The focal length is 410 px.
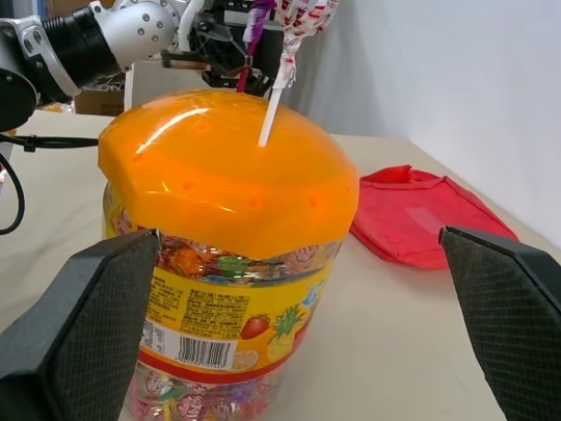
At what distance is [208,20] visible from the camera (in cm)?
28.9

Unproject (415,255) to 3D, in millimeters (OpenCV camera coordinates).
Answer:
(159, 53, 479)

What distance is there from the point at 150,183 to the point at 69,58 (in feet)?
0.646

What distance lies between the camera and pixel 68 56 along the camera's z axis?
0.304 meters

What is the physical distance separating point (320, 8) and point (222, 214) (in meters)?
0.091

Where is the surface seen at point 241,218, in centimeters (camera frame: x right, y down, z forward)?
(-1.7, 0.3, 17.3)

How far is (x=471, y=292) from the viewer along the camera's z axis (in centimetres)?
8.7

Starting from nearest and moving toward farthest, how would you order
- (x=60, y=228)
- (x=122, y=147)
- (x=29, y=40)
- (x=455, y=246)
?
(x=455, y=246)
(x=122, y=147)
(x=29, y=40)
(x=60, y=228)

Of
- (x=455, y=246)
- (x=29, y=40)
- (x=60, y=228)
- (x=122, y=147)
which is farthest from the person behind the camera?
(x=60, y=228)

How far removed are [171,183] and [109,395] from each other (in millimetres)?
111

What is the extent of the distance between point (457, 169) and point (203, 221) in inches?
30.37

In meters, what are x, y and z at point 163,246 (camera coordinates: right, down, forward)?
(-0.052, 0.016, 0.181)

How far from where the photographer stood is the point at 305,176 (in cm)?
19.1

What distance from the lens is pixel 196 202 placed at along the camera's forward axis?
17.1 centimetres

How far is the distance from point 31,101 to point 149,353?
204 mm

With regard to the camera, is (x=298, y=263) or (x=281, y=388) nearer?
(x=298, y=263)

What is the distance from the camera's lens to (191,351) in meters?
0.211

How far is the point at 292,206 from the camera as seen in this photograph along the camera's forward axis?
0.181 m

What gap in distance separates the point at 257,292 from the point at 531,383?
0.454 feet

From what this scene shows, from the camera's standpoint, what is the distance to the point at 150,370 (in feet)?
0.744

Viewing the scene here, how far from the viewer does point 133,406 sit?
262 millimetres

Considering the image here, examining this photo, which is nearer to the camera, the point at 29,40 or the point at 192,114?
the point at 192,114

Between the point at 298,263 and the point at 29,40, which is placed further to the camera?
the point at 29,40
